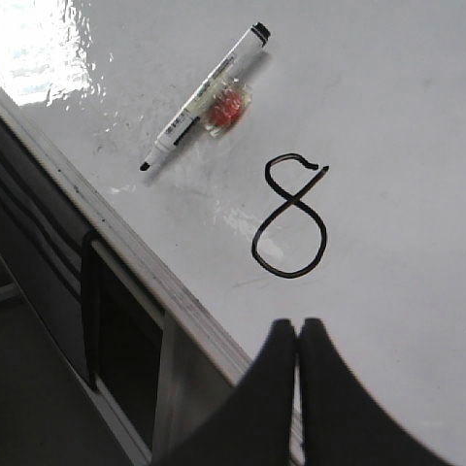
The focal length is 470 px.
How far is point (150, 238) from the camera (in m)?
0.35
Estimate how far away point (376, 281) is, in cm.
27.6
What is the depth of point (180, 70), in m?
0.39
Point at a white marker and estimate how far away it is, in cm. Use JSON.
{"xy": [245, 50], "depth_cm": 36.3}
